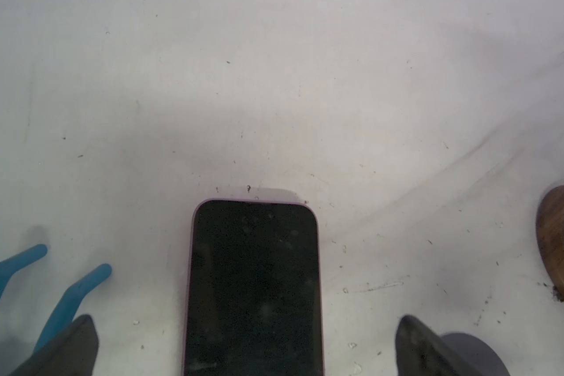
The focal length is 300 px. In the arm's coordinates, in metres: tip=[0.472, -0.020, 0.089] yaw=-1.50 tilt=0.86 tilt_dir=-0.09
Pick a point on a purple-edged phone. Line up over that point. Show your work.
Purple-edged phone: pixel (252, 261)
Where the gripper would land: (228, 316)
Gap right in the picture ≈ 0.012 m
Gap up in the picture ≈ 0.025 m
Picture right, in the arm's axes = (cos(yaw), sin(yaw)) = (cos(-1.50), sin(-1.50)) = (0.071, -0.997)
Picture up, in the arm's axes = (-sin(yaw), cos(yaw)) = (0.997, 0.071)
Move = gap right * picture right + gap up * picture up = 0.012 * (0.071, -0.997) + 0.025 * (0.997, 0.071) = (0.026, -0.010) m
Goal = tip + move = (0.472, -0.020) + (0.026, -0.010) = (0.498, -0.030) m
Distance to move = sqrt(0.026^2 + (-0.010)^2) = 0.028 m
Lined up before moving (within 0.02 m)? 0.028 >= 0.02, so no
